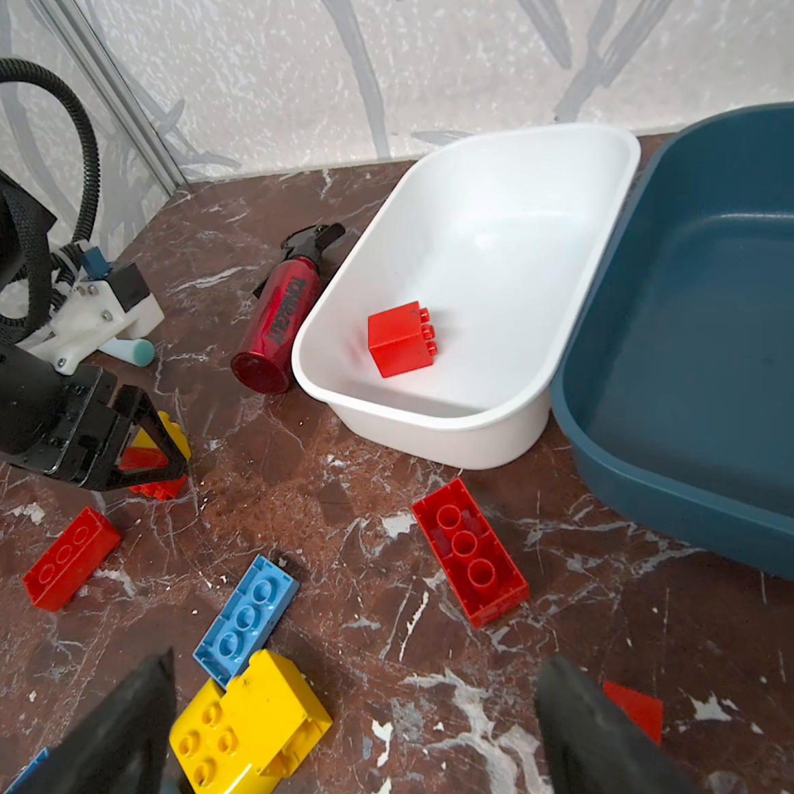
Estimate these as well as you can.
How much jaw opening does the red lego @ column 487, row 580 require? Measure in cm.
Approx. 3.2 cm
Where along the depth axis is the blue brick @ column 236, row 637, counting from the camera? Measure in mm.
Approx. 266 mm
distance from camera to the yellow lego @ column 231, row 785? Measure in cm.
Approx. 21.8 cm
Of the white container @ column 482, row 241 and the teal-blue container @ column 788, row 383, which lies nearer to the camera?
The teal-blue container
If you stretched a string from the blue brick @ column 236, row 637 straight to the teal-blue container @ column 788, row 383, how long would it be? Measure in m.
Approx. 0.323 m
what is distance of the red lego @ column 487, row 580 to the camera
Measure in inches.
Approx. 9.1 in
